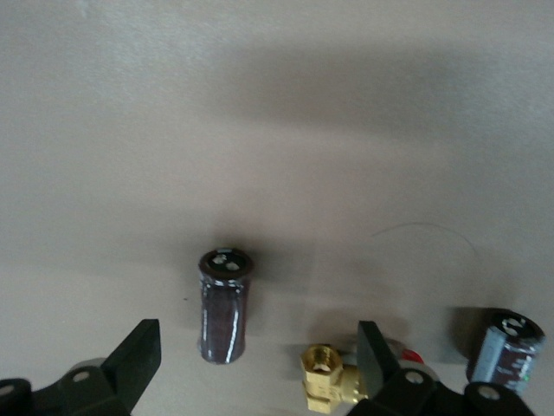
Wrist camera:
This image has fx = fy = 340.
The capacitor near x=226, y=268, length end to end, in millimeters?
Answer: 66 mm.
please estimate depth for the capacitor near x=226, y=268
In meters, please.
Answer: 0.179 m.
